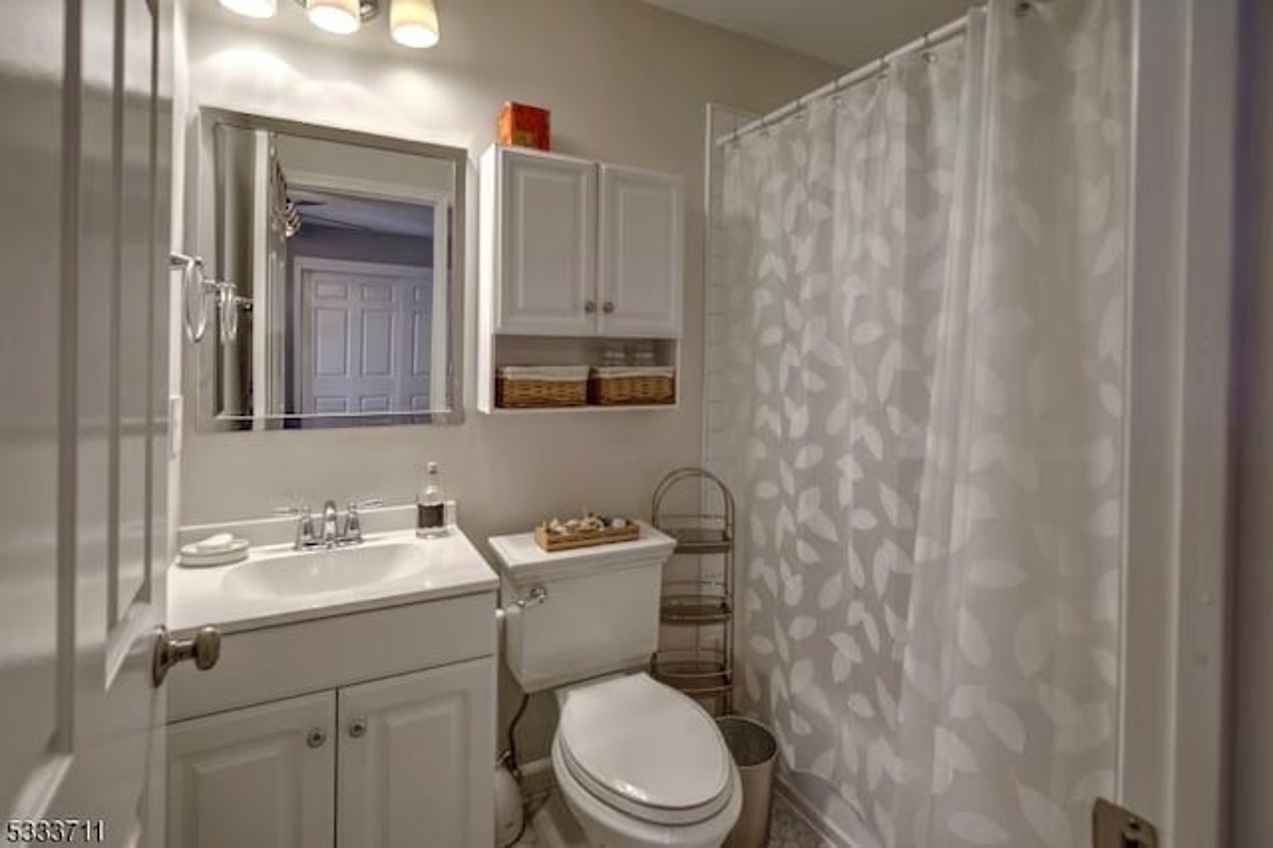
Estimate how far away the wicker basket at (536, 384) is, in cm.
181.5
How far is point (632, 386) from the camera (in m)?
1.956
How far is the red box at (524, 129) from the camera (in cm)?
179.2
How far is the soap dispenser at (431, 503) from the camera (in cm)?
176.9
